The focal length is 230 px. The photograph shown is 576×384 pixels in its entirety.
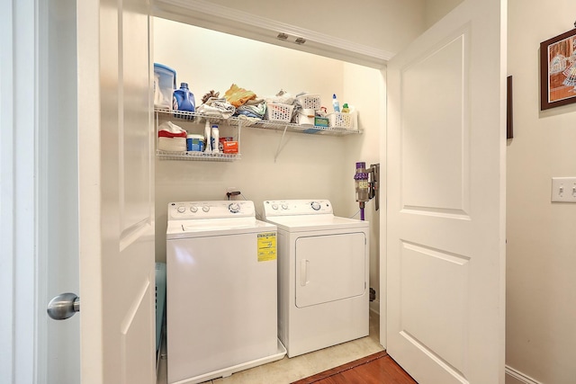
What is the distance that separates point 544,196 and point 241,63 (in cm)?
242

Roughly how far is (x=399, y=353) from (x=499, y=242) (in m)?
1.04

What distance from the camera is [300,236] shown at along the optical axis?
5.41 ft

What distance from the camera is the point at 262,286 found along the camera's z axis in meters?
1.60

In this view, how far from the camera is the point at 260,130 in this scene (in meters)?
2.28

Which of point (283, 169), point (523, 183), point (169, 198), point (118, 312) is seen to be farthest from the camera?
point (283, 169)

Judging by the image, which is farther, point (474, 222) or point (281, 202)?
point (281, 202)

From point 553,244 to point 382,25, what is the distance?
172 centimetres

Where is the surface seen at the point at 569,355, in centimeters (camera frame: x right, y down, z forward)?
(137, 80, 114)

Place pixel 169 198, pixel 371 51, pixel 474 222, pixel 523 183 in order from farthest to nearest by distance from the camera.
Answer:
pixel 169 198
pixel 371 51
pixel 523 183
pixel 474 222

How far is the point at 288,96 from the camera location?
2.08m

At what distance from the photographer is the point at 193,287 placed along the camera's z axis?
4.65 ft

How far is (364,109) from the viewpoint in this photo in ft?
7.79

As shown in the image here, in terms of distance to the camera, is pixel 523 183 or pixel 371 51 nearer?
pixel 523 183

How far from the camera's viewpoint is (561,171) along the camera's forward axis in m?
1.17

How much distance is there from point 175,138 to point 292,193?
121cm

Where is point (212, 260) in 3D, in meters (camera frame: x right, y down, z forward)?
(-0.47, 0.43, 1.46)

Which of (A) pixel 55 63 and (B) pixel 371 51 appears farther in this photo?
(B) pixel 371 51

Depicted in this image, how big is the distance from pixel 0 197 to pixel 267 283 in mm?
1338

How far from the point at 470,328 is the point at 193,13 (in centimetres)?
216

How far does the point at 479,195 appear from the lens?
1.09 metres

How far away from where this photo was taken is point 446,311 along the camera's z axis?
125 centimetres

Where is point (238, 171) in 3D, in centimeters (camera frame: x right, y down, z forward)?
(-46, -19, 220)
